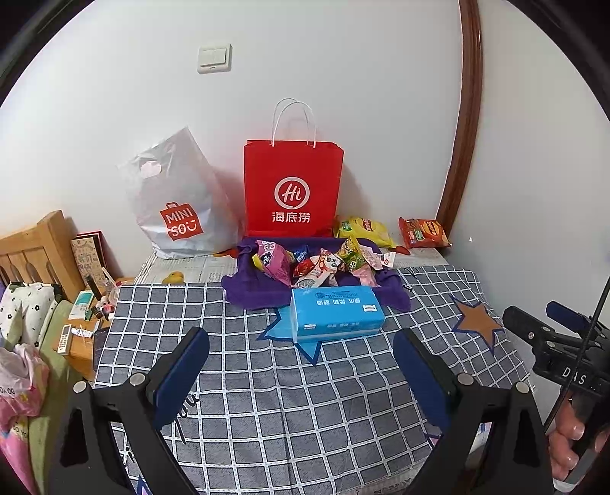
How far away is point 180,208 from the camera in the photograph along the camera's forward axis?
0.472 metres

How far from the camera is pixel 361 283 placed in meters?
0.504

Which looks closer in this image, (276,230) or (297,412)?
(297,412)

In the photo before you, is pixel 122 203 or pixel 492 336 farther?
pixel 122 203

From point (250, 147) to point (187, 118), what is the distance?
0.767 feet

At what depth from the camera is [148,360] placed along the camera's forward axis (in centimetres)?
31.6

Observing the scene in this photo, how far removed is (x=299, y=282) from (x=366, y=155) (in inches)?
17.06

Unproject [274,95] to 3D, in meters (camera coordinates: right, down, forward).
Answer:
(-0.070, -0.441, 0.490)

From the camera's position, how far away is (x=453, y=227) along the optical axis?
736 millimetres

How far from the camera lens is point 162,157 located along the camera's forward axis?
0.365 metres

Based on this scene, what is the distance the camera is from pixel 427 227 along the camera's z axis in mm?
709

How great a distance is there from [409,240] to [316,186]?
358 mm

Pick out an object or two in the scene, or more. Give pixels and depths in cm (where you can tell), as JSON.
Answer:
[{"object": "grey checked cloth", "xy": [290, 411], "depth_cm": 28.7}, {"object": "wooden headboard", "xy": [34, 251]}, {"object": "grey plastic shopping bag", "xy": [175, 202], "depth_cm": 45.7}, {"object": "red paper bag", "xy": [294, 190], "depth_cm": 54.0}, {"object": "rumpled purple cloth", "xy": [252, 293], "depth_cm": 42.9}, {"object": "blue tissue pack", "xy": [336, 312], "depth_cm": 38.0}]

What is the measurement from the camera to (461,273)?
595 millimetres

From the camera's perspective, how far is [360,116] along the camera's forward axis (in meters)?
0.551

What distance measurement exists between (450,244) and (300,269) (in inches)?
22.54

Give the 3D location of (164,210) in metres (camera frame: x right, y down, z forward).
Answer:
(-0.320, -0.126, 0.472)

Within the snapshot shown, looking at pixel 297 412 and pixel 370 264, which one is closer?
pixel 297 412
